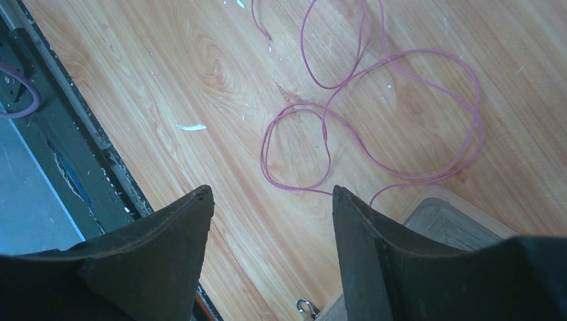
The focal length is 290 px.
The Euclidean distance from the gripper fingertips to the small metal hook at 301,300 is 14 centimeters.
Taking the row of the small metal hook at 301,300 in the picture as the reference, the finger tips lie above it.
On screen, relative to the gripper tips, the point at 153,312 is lower.
